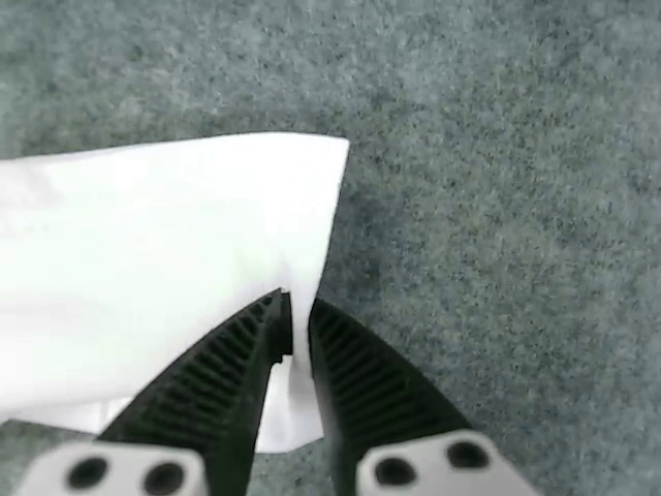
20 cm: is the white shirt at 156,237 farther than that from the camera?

no

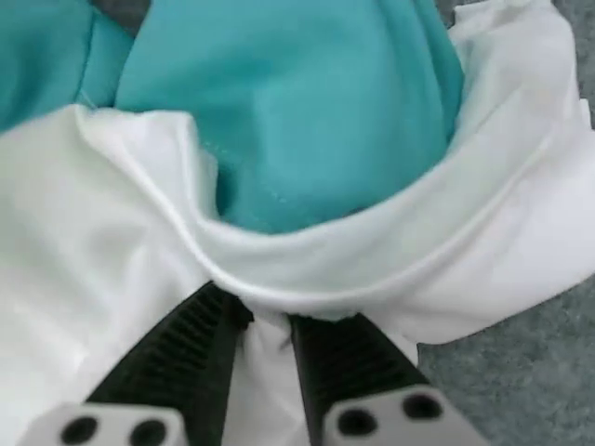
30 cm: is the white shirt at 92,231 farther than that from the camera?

no

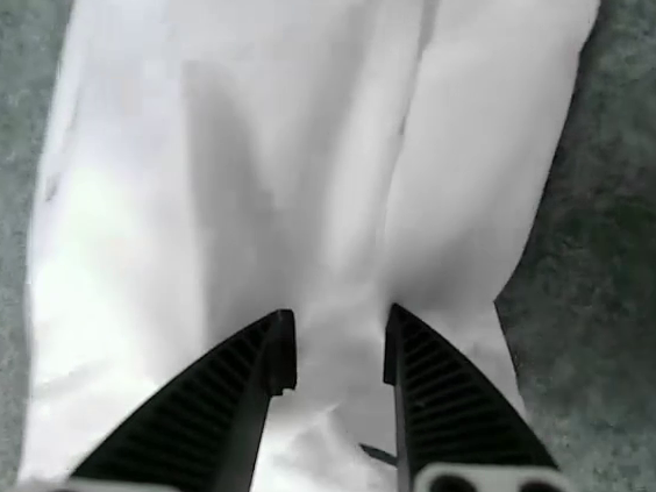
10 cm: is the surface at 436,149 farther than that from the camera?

yes

